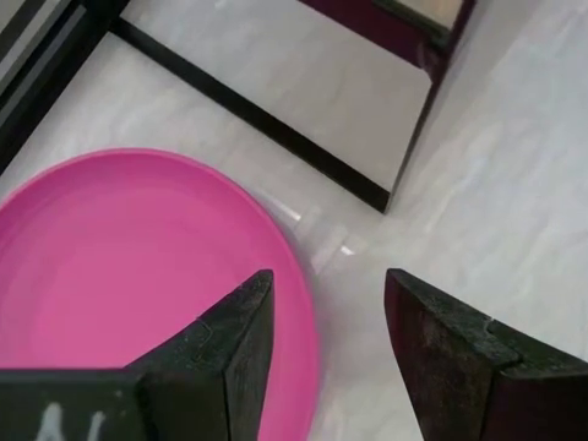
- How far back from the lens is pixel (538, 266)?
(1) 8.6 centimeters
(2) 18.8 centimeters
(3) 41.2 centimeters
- 2
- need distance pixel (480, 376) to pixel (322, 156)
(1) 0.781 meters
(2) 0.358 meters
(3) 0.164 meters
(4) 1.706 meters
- 3
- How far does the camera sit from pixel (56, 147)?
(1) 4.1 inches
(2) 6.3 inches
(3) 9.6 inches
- 3
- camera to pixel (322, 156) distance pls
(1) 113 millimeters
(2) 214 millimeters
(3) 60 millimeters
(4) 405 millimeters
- 2
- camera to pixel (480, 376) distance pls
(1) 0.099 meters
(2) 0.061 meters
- 2
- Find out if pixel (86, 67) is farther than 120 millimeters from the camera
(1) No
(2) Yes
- 2
